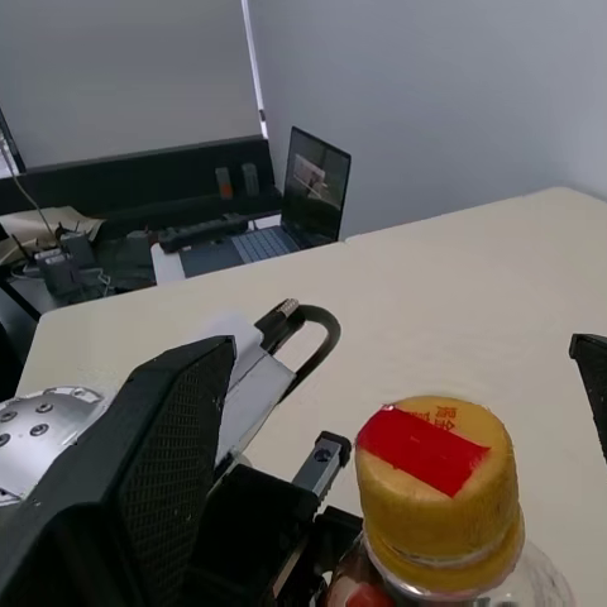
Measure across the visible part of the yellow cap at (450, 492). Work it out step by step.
True size ≈ 2.6 cm
Edges: (362, 505), (516, 483)
Size in pixels = √((516 − 362)² + (505 − 483)²) = 156 px
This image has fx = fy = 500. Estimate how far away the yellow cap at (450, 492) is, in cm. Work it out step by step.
Distance from the camera = focal length × true size / size in pixels = 500 × 2.6 / 156 = 8.3 cm
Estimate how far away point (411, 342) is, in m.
0.47
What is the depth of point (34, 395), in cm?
19.1
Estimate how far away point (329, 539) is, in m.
0.17
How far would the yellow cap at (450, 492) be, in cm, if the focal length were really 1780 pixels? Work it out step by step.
Distance from the camera = focal length × true size / size in pixels = 1780 × 2.6 / 156 = 29.7 cm
